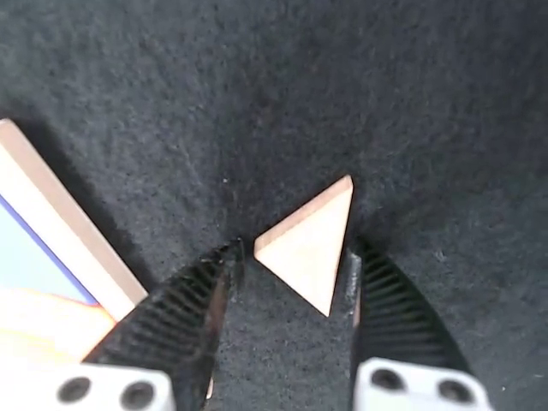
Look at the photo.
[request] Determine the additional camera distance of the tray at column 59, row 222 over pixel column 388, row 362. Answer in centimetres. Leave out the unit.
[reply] 2
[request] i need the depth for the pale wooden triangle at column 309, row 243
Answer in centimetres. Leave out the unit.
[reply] 11
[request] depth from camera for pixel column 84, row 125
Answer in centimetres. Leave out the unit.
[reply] 10
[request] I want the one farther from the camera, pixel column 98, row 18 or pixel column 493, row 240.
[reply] pixel column 493, row 240
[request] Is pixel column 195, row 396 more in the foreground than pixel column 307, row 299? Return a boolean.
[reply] True
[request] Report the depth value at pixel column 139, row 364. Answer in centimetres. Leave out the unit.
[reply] 8
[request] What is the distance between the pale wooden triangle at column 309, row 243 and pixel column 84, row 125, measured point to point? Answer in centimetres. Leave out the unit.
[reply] 7
